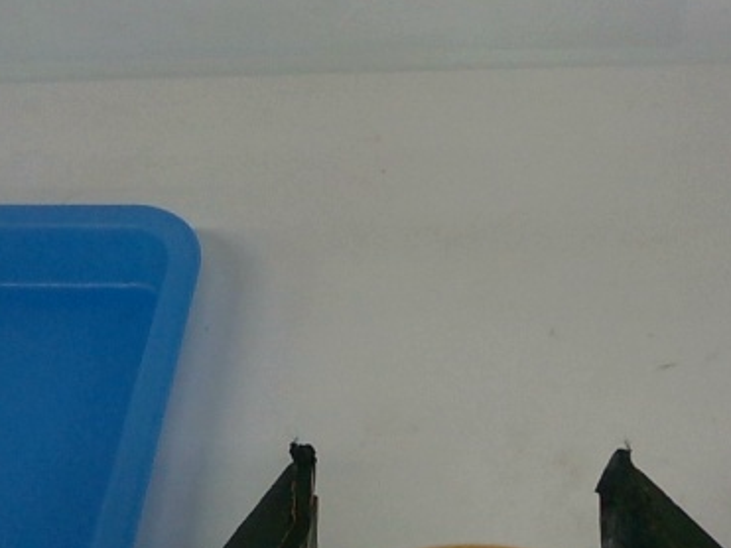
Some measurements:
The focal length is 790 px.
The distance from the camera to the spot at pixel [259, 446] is 11.9 in.
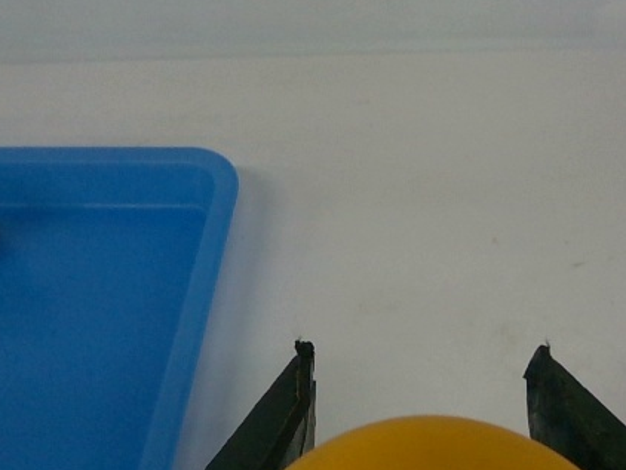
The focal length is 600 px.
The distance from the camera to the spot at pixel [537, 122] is 15.6 in.
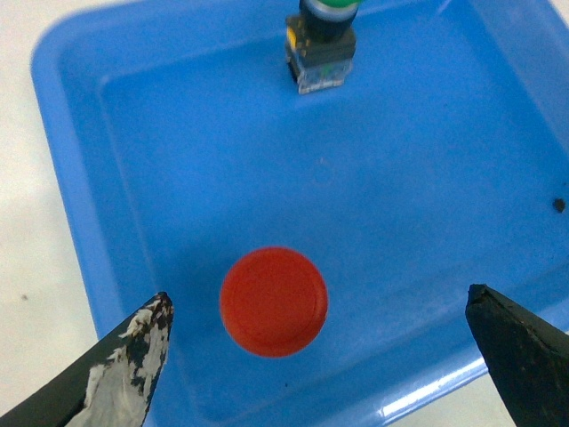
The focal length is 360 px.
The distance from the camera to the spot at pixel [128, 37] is 8.4 in.
